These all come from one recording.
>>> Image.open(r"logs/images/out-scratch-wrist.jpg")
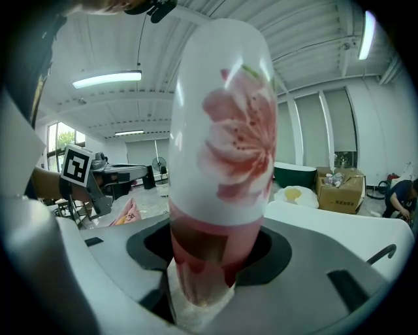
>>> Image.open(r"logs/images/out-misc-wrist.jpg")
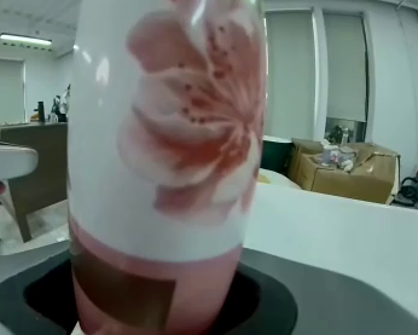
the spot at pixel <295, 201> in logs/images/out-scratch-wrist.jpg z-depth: 1.26 m
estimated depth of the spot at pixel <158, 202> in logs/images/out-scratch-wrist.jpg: 2.50 m
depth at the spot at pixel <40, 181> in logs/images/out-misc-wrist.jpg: 0.78 m
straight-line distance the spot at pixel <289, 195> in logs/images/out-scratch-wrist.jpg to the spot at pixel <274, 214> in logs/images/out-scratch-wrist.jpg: 1.02 m
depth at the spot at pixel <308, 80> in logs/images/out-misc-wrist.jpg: 2.54 m
